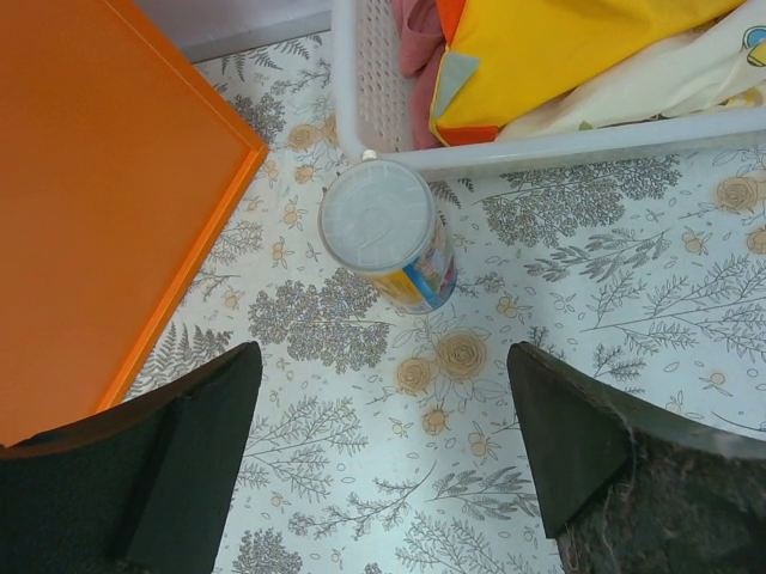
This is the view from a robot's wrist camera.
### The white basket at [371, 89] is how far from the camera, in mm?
348 mm

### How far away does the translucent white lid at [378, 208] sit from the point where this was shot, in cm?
25.5 cm

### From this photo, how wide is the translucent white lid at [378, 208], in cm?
6.4 cm

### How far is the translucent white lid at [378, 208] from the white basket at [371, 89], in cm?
14.1 cm

